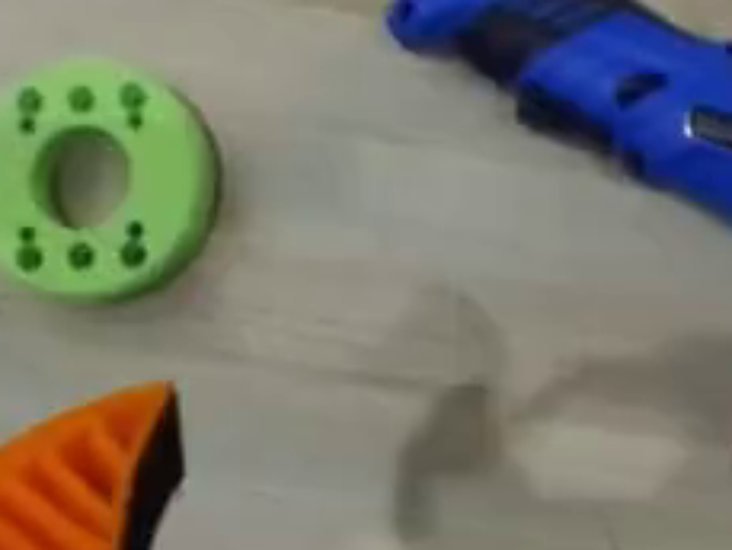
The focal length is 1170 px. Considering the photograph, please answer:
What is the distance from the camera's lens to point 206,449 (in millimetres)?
439

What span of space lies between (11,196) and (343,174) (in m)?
0.12

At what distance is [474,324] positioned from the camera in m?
0.43

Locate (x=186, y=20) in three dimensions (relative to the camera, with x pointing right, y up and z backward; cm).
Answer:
(-6.8, 9.7, -45.9)

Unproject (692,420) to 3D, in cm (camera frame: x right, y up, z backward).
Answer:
(11.8, -5.2, -41.3)

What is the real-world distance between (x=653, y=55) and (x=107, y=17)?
0.21 m

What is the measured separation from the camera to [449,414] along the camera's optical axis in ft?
1.40

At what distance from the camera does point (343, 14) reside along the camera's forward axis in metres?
0.45

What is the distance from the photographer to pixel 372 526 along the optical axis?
16.76 inches

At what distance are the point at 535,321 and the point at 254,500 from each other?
0.406 feet

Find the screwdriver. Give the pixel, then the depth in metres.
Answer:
[695,107], 0.384 metres

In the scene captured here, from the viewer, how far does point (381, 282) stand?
0.44 meters

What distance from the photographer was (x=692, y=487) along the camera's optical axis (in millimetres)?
410

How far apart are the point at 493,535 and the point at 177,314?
0.14 m

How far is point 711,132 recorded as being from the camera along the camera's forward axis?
382 mm
